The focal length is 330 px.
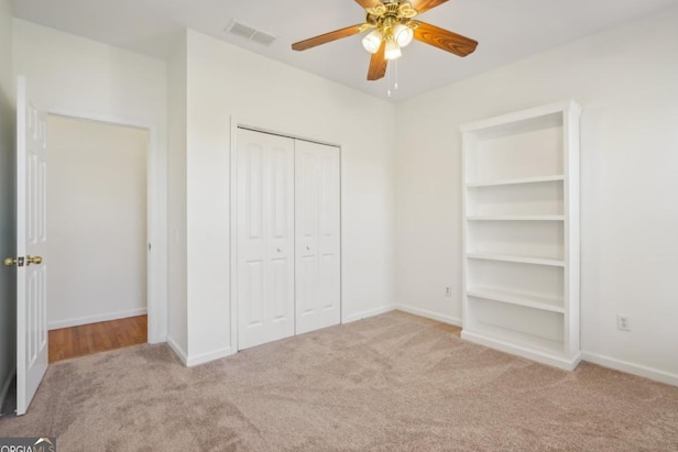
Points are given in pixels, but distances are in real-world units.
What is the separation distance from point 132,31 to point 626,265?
438 centimetres

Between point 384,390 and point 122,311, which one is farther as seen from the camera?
point 122,311

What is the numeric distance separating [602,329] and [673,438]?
101 centimetres

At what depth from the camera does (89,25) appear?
2595 millimetres

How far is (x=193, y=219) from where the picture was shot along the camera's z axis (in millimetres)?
2715

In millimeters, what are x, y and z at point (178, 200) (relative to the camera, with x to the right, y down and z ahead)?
(-1396, -222, 2863)

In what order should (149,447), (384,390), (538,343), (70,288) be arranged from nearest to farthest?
1. (149,447)
2. (384,390)
3. (538,343)
4. (70,288)

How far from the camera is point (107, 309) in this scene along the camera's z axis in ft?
12.9

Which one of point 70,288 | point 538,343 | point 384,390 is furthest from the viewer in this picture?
point 70,288

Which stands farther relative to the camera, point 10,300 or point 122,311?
point 122,311

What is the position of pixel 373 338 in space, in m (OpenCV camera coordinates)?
(0.35, 1.12, 3.30)

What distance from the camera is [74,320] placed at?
3.73m

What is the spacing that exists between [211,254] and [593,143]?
11.0 feet

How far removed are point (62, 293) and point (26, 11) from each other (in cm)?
278

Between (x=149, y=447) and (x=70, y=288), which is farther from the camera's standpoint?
(x=70, y=288)

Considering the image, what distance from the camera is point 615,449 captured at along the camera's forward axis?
5.64 feet

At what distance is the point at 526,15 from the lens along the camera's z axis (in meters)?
2.49

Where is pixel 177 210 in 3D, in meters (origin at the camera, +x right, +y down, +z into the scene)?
(-1.42, -0.14, 2.89)

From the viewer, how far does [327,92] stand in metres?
3.61

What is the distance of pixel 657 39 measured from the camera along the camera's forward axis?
2456 millimetres

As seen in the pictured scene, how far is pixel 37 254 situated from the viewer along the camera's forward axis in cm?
237

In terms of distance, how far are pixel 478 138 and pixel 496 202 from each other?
0.71 m

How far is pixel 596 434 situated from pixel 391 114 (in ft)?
12.1
